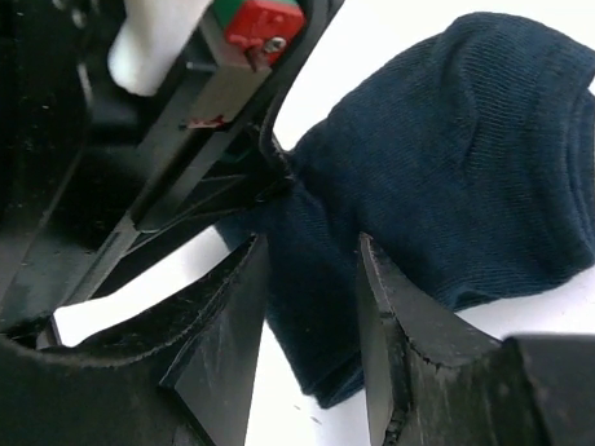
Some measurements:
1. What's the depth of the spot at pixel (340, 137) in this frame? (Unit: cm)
~16.7 centimeters.
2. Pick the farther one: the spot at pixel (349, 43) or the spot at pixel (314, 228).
The spot at pixel (349, 43).
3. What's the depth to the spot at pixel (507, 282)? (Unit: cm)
~15.5 centimeters.
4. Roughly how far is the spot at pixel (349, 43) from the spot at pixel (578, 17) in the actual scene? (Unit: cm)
~8.2 centimeters.
